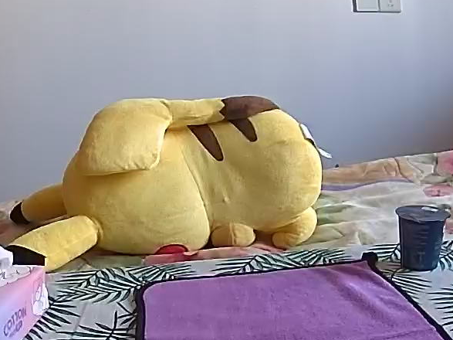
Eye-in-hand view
<question>In pixel coordinates, is x of the yellow plush toy at (159,172) minus x of the dark blue cup at (420,225) positive or negative?</question>
<answer>Negative</answer>
<question>Seen from the camera, is the motion right or left when the hand shifts sideways from where the yellow plush toy at (159,172) is to where the dark blue cup at (420,225) is?</question>
<answer>Right</answer>
